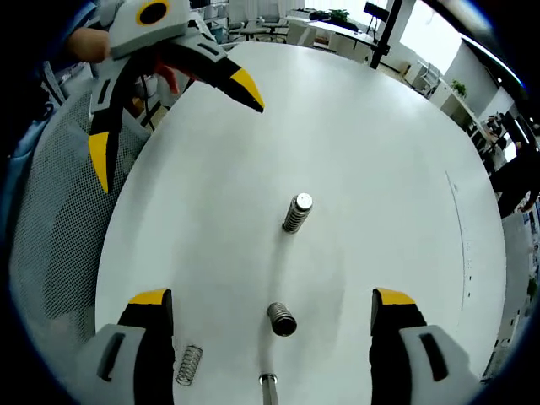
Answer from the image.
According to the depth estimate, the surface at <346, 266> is 6.4 in from the camera.
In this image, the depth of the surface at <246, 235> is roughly 6.6 in.
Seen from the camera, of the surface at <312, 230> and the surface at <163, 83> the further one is the surface at <163, 83>.
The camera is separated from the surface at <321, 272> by 6.3 in.
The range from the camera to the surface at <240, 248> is 6.4 in.
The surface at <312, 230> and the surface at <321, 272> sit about 1.7 in from each other.
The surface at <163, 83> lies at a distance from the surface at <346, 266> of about 40.9 in.
